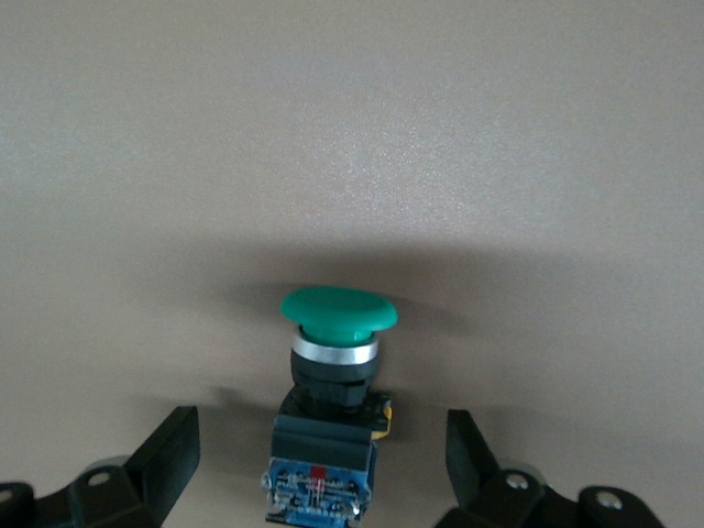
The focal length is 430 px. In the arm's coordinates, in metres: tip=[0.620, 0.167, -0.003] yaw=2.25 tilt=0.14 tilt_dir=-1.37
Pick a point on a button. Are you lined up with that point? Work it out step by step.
Button: pixel (333, 380)
Spot straight below the gripper: (326, 420)
Error right in the picture ≈ 0.007 m
Error up in the picture ≈ 0.025 m
Picture right, in the arm's axes = (cos(yaw), sin(yaw)) = (cos(2.25), sin(2.25)) = (-0.628, 0.778)
Picture up, in the arm's axes = (-sin(yaw), cos(yaw)) = (-0.778, -0.628)
Move = error right × picture right + error up × picture up = 0.007 × (-0.628, 0.778) + 0.025 × (-0.778, -0.628) = (-0.024, -0.010) m
New position = tip + move = (0.620, 0.167) + (-0.024, -0.010) = (0.596, 0.157) m
Distance to move = √((-0.024)² + (-0.010)²) = 0.026 m
Lined up (within 0.02 m)? 0.026 ≥ 0.02, so no
